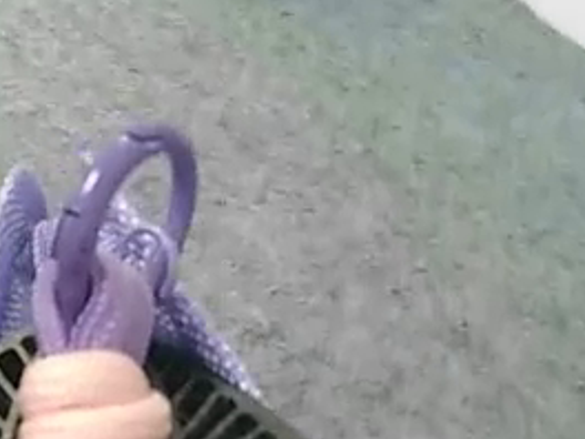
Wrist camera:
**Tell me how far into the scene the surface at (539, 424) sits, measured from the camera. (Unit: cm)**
37.0

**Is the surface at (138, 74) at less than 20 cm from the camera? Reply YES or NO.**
NO

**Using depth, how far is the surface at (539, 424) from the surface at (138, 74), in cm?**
22.4

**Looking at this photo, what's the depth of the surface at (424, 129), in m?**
0.463

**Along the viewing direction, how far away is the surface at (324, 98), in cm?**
46.5

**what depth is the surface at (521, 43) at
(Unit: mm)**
519

